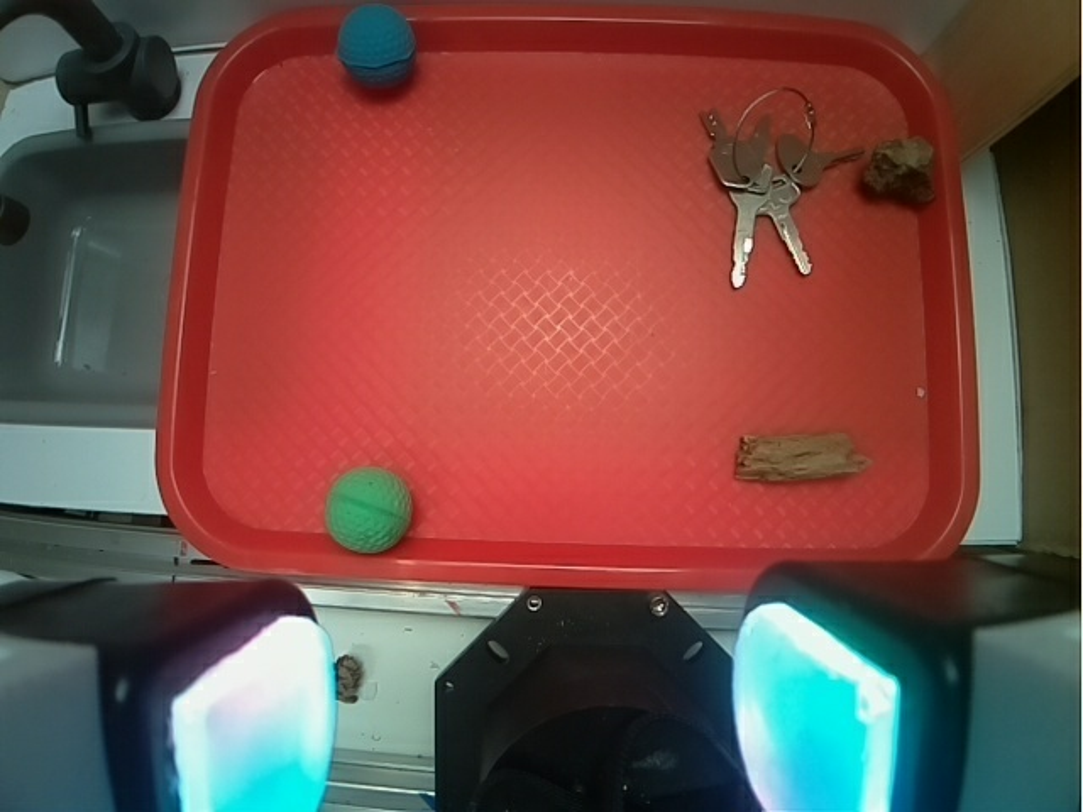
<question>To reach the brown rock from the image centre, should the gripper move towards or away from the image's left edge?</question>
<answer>Away from.</answer>
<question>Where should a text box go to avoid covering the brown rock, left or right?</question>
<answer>Left.</answer>
